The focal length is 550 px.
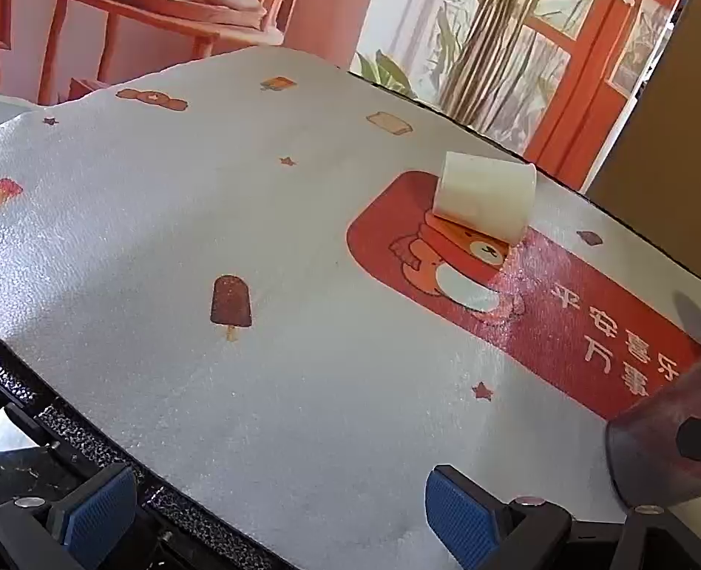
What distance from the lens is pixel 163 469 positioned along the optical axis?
19.9 centimetres

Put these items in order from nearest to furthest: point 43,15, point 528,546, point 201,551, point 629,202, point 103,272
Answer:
point 528,546 < point 201,551 < point 103,272 < point 629,202 < point 43,15

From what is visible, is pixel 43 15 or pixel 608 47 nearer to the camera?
pixel 608 47

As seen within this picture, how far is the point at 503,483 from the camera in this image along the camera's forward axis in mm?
249

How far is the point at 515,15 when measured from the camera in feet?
2.20

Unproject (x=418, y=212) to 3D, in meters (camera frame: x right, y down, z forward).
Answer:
(0.051, -0.055, 0.413)

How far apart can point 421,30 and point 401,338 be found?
58.1cm

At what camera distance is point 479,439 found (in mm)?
266

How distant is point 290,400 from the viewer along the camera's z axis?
0.25 meters

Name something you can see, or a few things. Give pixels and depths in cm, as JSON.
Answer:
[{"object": "grey patterned mat", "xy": [153, 256], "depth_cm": 28.5}]

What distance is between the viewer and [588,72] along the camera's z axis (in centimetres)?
68.6

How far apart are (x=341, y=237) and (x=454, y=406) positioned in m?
0.13

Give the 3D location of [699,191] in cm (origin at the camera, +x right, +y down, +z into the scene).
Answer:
(47.0, -13.6, 62.5)

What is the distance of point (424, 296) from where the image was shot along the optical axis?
33.6 centimetres

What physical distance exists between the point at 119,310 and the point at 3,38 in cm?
95.9

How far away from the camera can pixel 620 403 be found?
32.7 centimetres

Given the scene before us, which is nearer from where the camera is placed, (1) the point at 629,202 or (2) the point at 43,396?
(2) the point at 43,396

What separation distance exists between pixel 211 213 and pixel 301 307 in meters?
0.09
